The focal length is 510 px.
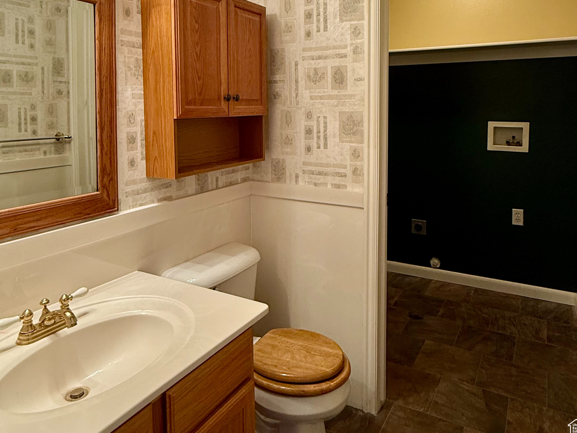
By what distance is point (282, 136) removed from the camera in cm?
232

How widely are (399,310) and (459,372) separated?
815 millimetres

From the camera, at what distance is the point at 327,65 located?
7.02 feet

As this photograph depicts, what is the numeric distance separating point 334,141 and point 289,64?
0.41 meters

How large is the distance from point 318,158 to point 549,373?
65.8 inches

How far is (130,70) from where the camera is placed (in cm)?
174

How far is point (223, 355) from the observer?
4.58 feet

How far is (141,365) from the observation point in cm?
143

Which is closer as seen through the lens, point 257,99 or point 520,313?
point 257,99

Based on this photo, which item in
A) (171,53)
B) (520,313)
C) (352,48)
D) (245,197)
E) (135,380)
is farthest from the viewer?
(520,313)

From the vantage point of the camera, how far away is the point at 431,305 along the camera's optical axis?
3.52 meters

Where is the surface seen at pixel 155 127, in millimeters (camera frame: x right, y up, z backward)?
(-472, 317, -1798)

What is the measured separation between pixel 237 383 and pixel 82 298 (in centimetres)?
56

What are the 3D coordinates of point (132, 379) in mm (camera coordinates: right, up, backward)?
(-365, -380, -1187)

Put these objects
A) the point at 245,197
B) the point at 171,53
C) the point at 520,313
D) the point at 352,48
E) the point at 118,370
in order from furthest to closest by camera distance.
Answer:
1. the point at 520,313
2. the point at 245,197
3. the point at 352,48
4. the point at 171,53
5. the point at 118,370

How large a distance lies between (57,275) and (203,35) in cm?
97

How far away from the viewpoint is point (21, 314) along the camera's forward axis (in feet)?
4.42

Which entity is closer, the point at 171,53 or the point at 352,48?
the point at 171,53

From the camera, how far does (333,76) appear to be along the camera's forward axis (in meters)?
2.13

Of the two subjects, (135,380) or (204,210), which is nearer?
(135,380)

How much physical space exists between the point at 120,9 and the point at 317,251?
1.27 metres

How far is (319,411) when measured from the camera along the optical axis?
5.84 ft

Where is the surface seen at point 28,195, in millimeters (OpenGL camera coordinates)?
(-747, 59, -1454)
